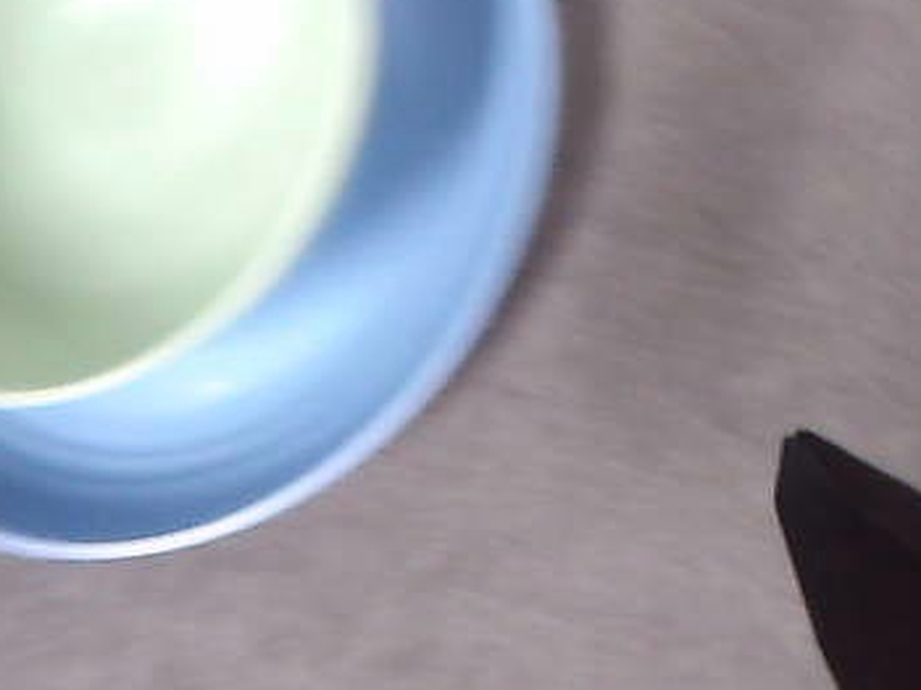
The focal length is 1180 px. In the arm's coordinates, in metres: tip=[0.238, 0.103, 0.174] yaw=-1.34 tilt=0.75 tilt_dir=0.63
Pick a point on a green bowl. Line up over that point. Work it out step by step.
Green bowl: pixel (61, 72)
Going straight down, the gripper lands at: (572, 527)
Error right in the image ≈ -0.117 m
Error up in the image ≈ 0.109 m
Image right, in the arm's axes = (cos(yaw), sin(yaw)) = (cos(-1.34), sin(-1.34)) = (0.229, -0.973)
Image up, in the arm's axes = (-sin(yaw), cos(yaw)) = (0.973, 0.229)
Move = error right × image right + error up × image up = -0.117 × (0.229, -0.973) + 0.109 × (0.973, 0.229) = (0.079, 0.139) m
Goal = tip + move = (0.238, 0.103) + (0.079, 0.139) = (0.317, 0.242) m
Length of the move = √(0.079² + 0.139²) = 0.160 m
Lined up before moving (within 0.02 m)? 0.160 ≥ 0.02, so no
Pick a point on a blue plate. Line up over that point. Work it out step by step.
Blue plate: pixel (201, 449)
Going straight down, the gripper lands at: (572, 527)
Error right in the image ≈ -0.084 m
Error up in the image ≈ 0.018 m
Image right, in the arm's axes = (cos(yaw), sin(yaw)) = (cos(-1.34), sin(-1.34)) = (0.229, -0.973)
Image up, in the arm's axes = (-sin(yaw), cos(yaw)) = (0.973, 0.229)
Move = error right × image right + error up × image up = -0.084 × (0.229, -0.973) + 0.018 × (0.973, 0.229) = (-0.002, 0.086) m
Goal = tip + move = (0.238, 0.103) + (-0.002, 0.086) = (0.236, 0.189) m
Length of the move = √((-0.002)² + 0.086²) = 0.086 m
Lined up before moving (within 0.02 m)? 0.086 ≥ 0.02, so no
